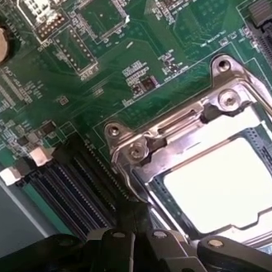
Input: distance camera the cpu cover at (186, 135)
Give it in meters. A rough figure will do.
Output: roughly 0.14 m
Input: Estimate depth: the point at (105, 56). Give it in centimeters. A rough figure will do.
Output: roughly 14 cm
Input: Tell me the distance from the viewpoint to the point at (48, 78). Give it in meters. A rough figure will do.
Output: roughly 0.14 m
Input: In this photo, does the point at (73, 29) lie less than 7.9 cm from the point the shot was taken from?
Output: no
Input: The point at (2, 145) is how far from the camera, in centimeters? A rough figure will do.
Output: roughly 16 cm
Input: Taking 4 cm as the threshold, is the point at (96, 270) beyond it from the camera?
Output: yes
